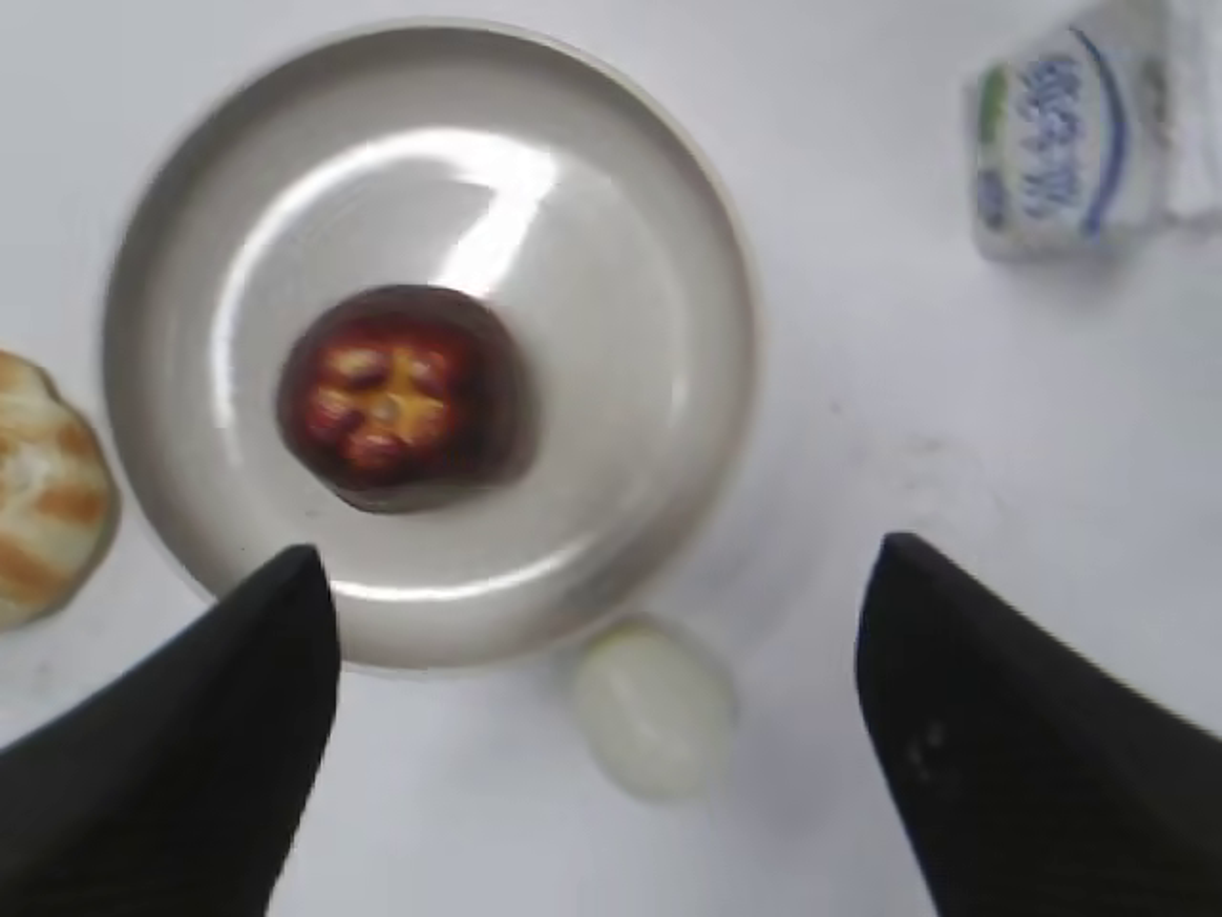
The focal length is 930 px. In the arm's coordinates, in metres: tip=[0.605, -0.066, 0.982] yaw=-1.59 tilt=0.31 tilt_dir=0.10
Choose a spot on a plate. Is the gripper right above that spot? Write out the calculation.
Plate: pixel (631, 287)
Going straight down, the gripper lands at: (616, 434)
Error right in the picture ≈ 0.004 m
Error up in the picture ≈ 0.047 m
Picture right, in the arm's axes = (cos(yaw), sin(yaw)) = (cos(-1.59), sin(-1.59)) = (-0.019, -1.000)
Picture up, in the arm's axes = (-sin(yaw), cos(yaw)) = (1.000, -0.019)
Move = error right × picture right + error up × picture up = 0.004 × (-0.019, -1.000) + 0.047 × (1.000, -0.019) = (0.047, -0.005) m
Goal = tip + move = (0.605, -0.066) + (0.047, -0.005) = (0.652, -0.071) m
Distance to move = √(0.047² + (-0.005)²) = 0.047 m
Lined up (within 0.02 m)? 0.047 ≥ 0.02, so no
